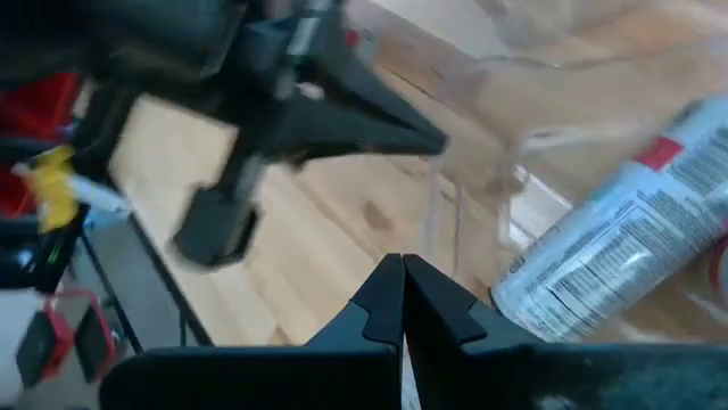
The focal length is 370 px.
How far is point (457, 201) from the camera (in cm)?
28.9
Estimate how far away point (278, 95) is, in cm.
15.8
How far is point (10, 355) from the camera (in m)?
2.121
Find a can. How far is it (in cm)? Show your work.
Location: (651, 218)
Endpoints: (599, 188), (673, 271)
Apparent size = sqrt((673 - 599)^2 + (271 - 188)^2) = 111 px
Actual size ≈ 5.7 cm
Distance from the camera = focal length * actual size / apparent size = 370 * 5.7 / 111 = 19.0 cm
